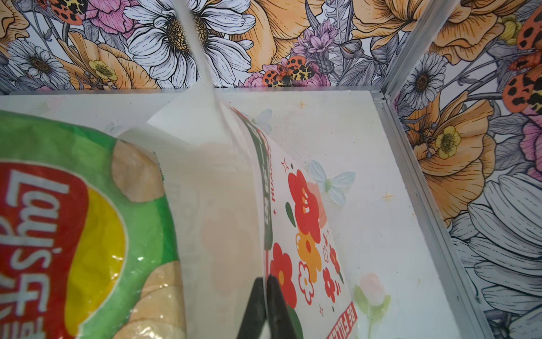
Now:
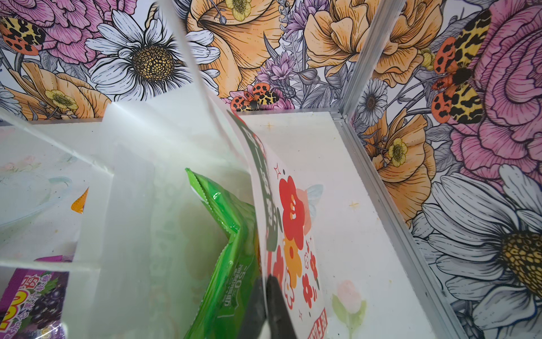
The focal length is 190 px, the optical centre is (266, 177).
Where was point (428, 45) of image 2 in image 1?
[514, 12]
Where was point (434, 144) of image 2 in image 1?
[497, 137]
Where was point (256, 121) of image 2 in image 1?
[287, 98]
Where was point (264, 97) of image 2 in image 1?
[298, 72]
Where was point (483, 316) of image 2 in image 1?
[523, 331]
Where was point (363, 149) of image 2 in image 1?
[404, 136]
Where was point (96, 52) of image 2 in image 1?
[134, 22]
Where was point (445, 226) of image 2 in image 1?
[493, 231]
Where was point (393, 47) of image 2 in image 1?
[463, 12]
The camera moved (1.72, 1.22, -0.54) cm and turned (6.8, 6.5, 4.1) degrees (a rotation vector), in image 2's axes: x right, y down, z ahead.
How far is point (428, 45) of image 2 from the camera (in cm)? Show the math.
Match in image 1: (514, 12)
Lens distortion: small, but non-square pixels can throw off triangulation
Depth by eye ≈ 37.5 cm
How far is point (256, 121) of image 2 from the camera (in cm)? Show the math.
Match in image 1: (287, 98)
Lens distortion: small, but non-square pixels can throw off triangulation
Depth by eye ≈ 59.6 cm
